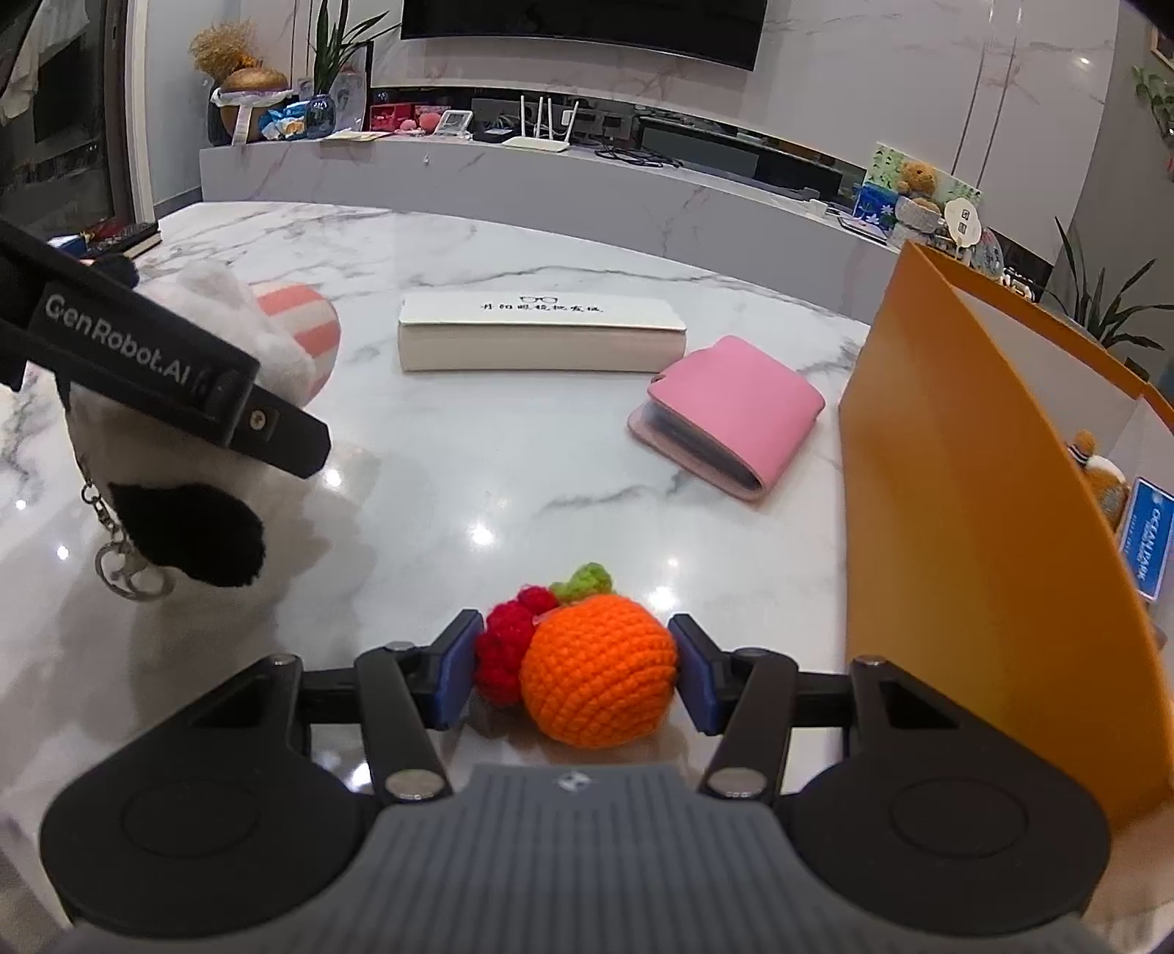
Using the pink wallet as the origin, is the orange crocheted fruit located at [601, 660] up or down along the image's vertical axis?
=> down
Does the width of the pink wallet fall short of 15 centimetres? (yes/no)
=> yes
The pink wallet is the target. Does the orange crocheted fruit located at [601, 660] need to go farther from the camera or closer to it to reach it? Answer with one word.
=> farther
